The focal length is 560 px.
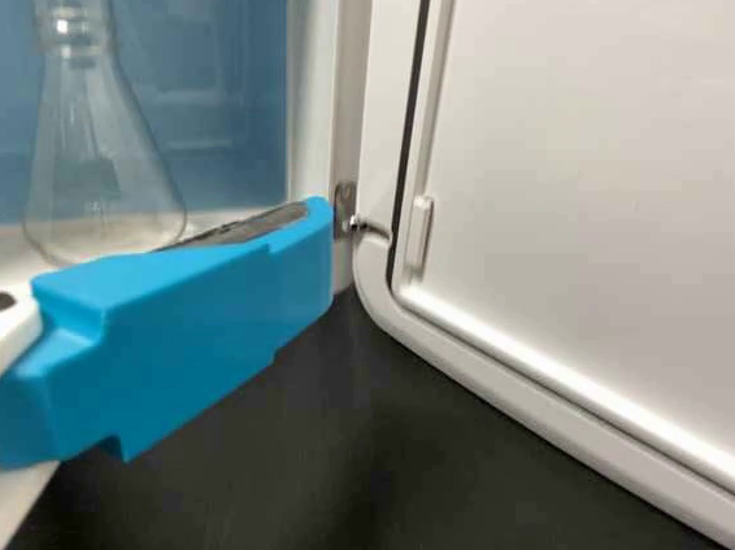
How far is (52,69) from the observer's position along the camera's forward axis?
26.4 centimetres

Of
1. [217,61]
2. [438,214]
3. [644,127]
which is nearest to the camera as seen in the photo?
[644,127]

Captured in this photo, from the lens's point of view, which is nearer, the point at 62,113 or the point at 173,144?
the point at 62,113

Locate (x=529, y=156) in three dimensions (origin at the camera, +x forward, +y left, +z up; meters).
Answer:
(0.213, -0.060, 0.044)

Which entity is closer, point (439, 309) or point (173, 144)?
point (439, 309)

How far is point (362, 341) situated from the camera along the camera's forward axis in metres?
0.293

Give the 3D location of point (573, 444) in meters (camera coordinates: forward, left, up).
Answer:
(0.232, -0.083, -0.069)

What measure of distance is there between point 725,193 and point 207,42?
1.126 ft

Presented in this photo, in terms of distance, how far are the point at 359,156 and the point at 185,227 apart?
4.54 inches

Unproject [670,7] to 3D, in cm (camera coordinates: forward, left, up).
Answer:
(16.9, -8.8, 7.8)

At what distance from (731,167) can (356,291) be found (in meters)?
0.198

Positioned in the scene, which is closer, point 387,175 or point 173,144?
point 387,175

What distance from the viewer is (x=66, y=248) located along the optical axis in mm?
283

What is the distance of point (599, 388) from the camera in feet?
0.724

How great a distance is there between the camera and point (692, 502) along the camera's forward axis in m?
0.205

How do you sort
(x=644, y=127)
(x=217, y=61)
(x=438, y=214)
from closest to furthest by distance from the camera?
1. (x=644, y=127)
2. (x=438, y=214)
3. (x=217, y=61)

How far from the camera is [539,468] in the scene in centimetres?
22.8

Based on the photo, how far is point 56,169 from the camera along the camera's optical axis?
0.908 feet

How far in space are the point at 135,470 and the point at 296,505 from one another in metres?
0.061

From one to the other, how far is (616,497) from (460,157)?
0.146 metres

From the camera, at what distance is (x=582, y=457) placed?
231 millimetres

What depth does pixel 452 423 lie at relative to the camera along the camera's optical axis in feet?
0.806

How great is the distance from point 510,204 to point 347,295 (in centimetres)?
13.0
